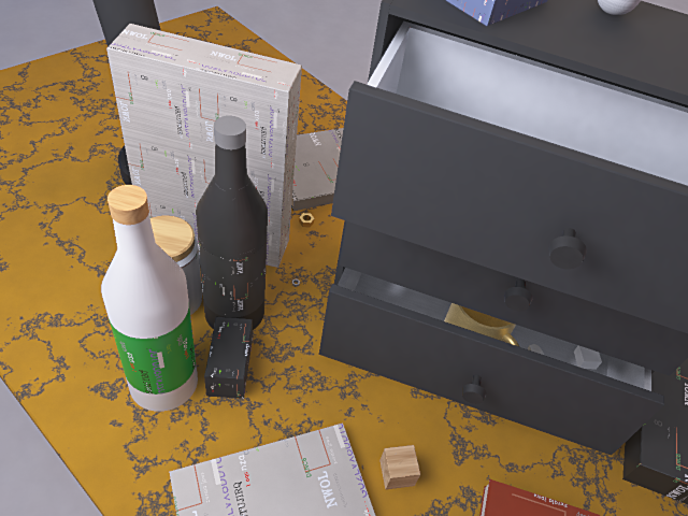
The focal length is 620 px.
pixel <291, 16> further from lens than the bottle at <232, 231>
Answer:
yes
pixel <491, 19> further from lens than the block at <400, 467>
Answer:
no
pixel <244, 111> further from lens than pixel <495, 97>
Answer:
yes
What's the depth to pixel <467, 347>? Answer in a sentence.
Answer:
The depth of pixel <467, 347> is 67.9 cm.
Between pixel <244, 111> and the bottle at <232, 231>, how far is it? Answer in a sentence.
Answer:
The distance of the bottle at <232, 231> from pixel <244, 111> is about 13.8 cm.
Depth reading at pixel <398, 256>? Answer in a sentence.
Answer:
From where the picture was taken, pixel <398, 256> is about 65.5 cm away.
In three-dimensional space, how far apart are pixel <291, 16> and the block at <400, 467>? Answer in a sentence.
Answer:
distance from pixel <291, 16> to the block at <400, 467> is roughly 247.5 cm
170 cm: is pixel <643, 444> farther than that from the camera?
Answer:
no
